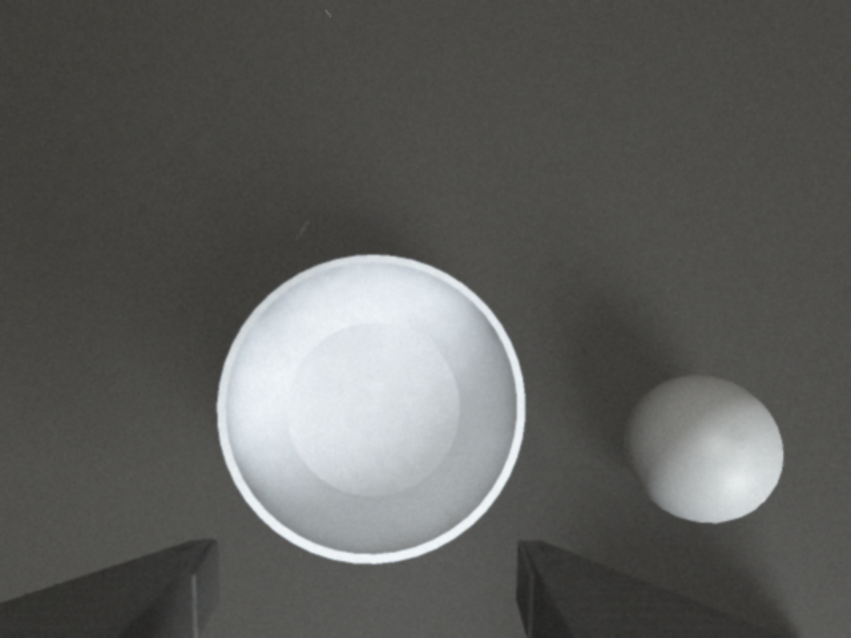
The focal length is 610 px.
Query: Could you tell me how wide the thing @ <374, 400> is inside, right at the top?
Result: 3 inches
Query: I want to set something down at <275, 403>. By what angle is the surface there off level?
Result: 33 degrees
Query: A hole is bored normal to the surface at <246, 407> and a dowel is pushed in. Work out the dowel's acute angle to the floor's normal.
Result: 54 degrees
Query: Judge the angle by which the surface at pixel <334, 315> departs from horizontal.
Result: 36 degrees
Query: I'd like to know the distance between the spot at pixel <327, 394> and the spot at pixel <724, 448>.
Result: 4 inches
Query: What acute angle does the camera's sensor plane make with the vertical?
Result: 76 degrees
